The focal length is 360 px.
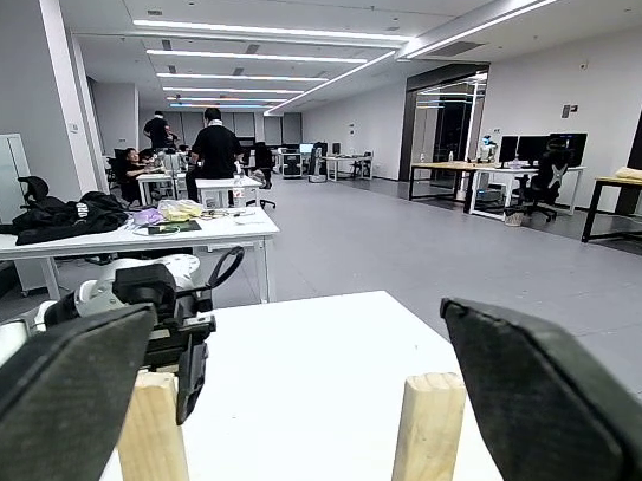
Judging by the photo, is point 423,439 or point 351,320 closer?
point 423,439

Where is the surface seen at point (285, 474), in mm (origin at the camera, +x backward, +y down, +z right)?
(-400, 277, -42)

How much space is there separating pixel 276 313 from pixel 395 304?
0.917 feet

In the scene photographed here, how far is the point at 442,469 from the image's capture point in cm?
21.1

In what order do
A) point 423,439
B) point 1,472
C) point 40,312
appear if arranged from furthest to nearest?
point 40,312, point 423,439, point 1,472

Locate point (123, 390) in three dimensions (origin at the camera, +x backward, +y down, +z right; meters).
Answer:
(-0.077, 0.034, -0.045)

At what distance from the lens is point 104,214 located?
151.1cm

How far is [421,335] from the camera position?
701 millimetres

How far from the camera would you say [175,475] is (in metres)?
0.20

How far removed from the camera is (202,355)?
0.32 m

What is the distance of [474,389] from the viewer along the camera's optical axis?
0.271 feet

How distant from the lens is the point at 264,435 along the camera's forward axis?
0.46 m

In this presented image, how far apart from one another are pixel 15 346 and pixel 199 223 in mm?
1179

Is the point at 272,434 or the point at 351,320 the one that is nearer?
the point at 272,434

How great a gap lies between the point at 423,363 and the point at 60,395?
630 mm

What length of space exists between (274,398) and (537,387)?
0.53m

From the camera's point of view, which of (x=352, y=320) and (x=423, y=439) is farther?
(x=352, y=320)

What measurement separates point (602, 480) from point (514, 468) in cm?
2.1

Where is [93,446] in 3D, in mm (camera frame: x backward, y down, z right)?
(-65, 40, -44)

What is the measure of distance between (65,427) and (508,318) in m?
0.09

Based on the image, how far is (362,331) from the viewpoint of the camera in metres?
0.72

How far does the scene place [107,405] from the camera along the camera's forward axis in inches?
2.78

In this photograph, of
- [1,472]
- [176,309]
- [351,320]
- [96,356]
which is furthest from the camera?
[351,320]
